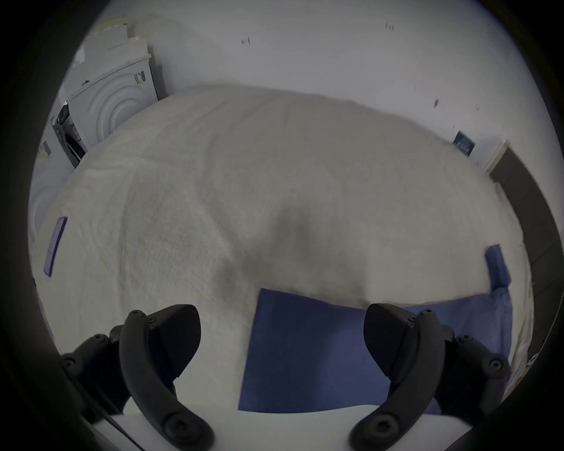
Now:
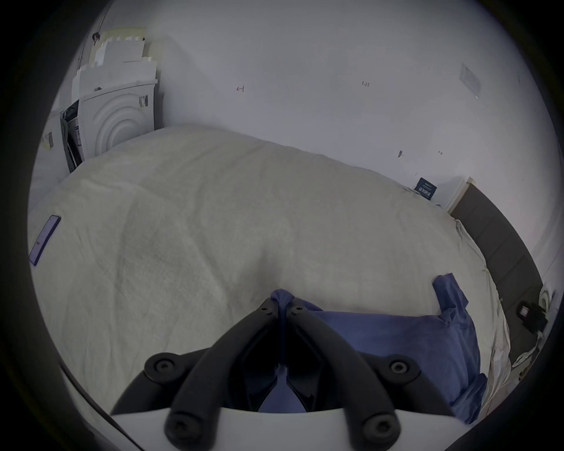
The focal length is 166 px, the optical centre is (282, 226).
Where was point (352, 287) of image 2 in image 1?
[413, 259]
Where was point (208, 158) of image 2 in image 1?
[218, 112]
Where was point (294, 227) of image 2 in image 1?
[337, 179]
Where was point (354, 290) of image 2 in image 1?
[415, 263]
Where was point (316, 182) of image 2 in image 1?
[352, 127]
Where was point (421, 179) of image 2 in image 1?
[459, 132]
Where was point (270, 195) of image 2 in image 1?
[300, 142]
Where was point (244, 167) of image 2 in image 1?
[263, 115]
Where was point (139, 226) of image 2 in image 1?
[141, 203]
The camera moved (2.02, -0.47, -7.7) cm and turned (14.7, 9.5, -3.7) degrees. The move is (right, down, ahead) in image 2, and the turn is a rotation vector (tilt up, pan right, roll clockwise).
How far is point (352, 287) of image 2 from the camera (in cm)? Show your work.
Match in image 1: (413, 259)
Lens distortion: too large to triangulate
Estimated depth ≈ 26.0 cm
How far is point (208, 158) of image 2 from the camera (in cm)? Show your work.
Match in image 1: (218, 112)
Lens distortion: too large to triangulate
Estimated depth ≈ 49.0 cm
